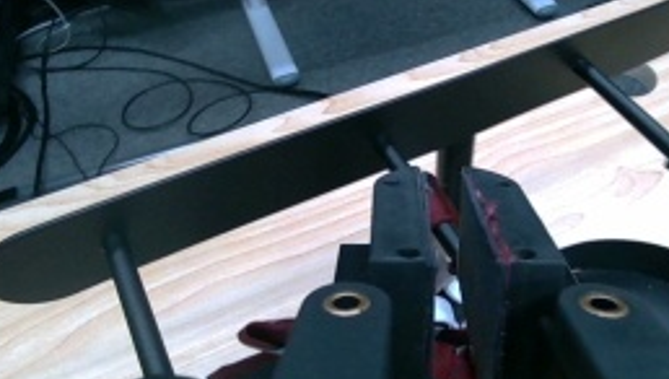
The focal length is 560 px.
<question>Point to the dark flat rail, then give the depth in centimeters. (Use NOT_FOUND if it's out of view.)</question>
<answer>(356, 151), 14 cm</answer>
<question>Which is the more distant of the spot at (556, 3) and the spot at (504, 375)?</question>
<answer>spot at (556, 3)</answer>
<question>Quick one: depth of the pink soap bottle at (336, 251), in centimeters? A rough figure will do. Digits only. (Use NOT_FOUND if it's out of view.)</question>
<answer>NOT_FOUND</answer>
